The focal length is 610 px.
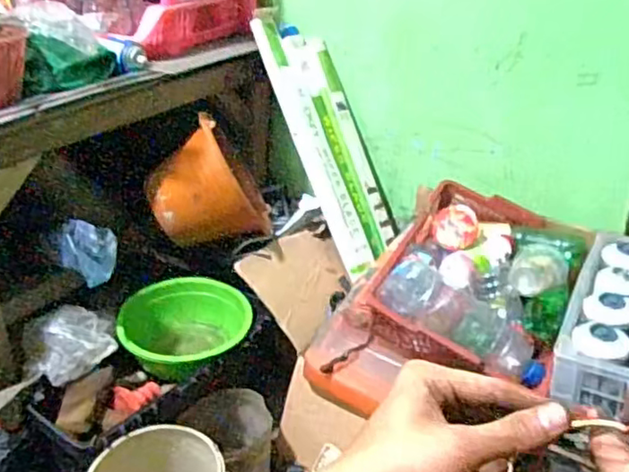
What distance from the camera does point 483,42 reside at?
1.02 meters

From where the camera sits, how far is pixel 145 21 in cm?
98.4

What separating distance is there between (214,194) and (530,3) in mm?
586

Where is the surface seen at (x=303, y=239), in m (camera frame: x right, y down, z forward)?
(-0.022, 0.005, 1.148)

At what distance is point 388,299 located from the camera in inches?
35.29

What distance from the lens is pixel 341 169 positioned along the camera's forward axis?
1.15m

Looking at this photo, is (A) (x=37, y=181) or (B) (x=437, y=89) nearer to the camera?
(A) (x=37, y=181)

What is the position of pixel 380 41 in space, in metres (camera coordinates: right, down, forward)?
(0.121, -0.359, 1.118)

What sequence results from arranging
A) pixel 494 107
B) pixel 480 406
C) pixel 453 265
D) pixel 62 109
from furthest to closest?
1. pixel 494 107
2. pixel 453 265
3. pixel 62 109
4. pixel 480 406

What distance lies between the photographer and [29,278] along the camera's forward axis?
917 mm

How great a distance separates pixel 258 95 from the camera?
1200 mm

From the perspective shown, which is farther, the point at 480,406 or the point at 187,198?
the point at 187,198

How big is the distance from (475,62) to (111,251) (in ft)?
2.21

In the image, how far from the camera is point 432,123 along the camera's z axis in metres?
1.13

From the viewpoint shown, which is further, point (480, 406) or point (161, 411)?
point (161, 411)

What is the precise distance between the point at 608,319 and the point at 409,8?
1.960ft

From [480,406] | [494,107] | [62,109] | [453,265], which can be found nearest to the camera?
[480,406]

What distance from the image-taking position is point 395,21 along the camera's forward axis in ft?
3.58

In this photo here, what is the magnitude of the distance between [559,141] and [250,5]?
60.6cm

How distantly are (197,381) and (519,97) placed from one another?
69.2 centimetres

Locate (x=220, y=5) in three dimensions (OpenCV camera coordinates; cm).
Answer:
(-17.7, -43.3, 110.9)

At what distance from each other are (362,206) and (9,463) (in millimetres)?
711

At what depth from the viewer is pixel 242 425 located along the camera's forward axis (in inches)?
38.24
